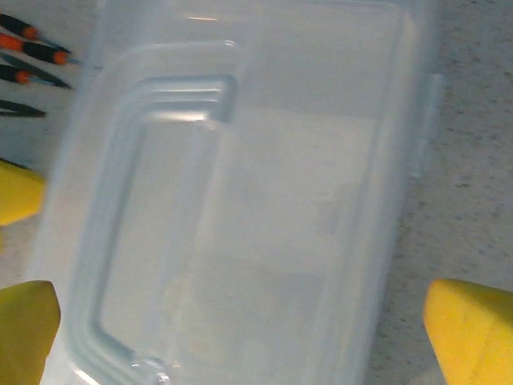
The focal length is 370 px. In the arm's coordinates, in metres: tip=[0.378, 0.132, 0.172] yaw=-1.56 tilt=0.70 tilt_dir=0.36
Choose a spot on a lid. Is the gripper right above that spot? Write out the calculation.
Lid: at (308, 121)
Where the gripper would land: (307, 258)
Error right in the picture ~ 0.006 m
Error up in the picture ~ 0.091 m
Picture right, in the arm's axes = (cos(yaw), sin(yaw)) = (cos(-1.56), sin(-1.56)) = (0.011, -1.000)
Picture up, in the arm's axes = (-sin(yaw), cos(yaw)) = (1.000, 0.011)
Move = error right * picture right + error up * picture up = 0.006 * (0.011, -1.000) + 0.091 * (1.000, 0.011) = (0.091, -0.005) m
New position = tip + move = (0.378, 0.132) + (0.091, -0.005) = (0.469, 0.127) m
Distance to move = sqrt(0.091**2 + (-0.005)**2) = 0.091 m
Lined up (within 0.02 m)? 0.091 >= 0.02, so no
